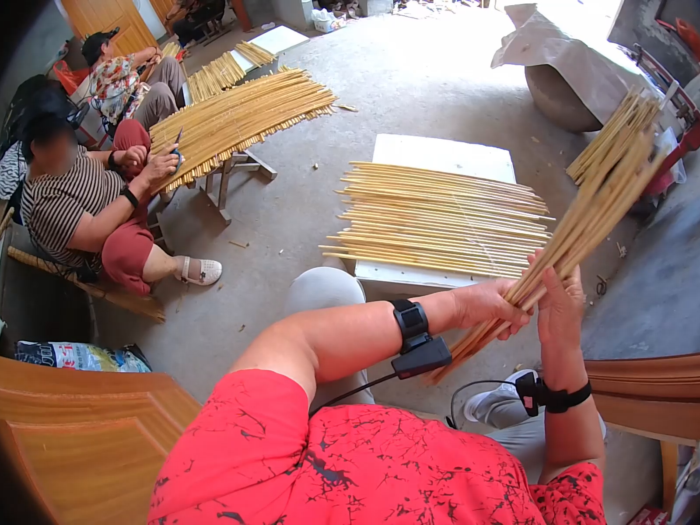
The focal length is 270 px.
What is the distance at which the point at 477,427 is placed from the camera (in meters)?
0.643

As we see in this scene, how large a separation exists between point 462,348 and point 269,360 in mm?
269

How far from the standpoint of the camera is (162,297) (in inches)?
37.42

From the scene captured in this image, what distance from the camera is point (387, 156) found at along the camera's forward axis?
27.19 inches

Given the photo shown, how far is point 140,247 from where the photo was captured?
561 mm

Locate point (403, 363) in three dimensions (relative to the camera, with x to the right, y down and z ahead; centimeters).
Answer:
(6.2, 12.0, 29.9)

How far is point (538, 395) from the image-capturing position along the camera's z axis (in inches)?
10.81

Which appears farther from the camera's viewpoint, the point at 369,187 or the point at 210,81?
the point at 210,81

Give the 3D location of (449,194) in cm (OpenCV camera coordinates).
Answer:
(24.5, -16.9, 62.2)

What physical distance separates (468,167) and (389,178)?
22.9 centimetres

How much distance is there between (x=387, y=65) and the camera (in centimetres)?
117.1

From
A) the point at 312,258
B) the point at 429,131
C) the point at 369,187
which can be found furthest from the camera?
the point at 429,131

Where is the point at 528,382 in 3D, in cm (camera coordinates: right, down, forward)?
(25.2, 17.5, 29.4)

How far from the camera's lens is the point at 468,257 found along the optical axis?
0.577m

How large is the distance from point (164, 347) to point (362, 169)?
0.994m

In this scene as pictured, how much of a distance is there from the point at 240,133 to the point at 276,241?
1.305ft

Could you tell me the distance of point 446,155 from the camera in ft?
2.205

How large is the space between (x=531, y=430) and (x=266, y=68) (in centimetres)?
161.9

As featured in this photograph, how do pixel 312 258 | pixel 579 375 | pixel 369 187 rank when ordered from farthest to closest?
1. pixel 312 258
2. pixel 369 187
3. pixel 579 375

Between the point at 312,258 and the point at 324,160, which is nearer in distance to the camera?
the point at 312,258

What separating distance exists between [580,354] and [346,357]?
0.300 meters

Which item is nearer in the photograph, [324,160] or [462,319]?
[462,319]

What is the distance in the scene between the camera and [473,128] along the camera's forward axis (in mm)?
982
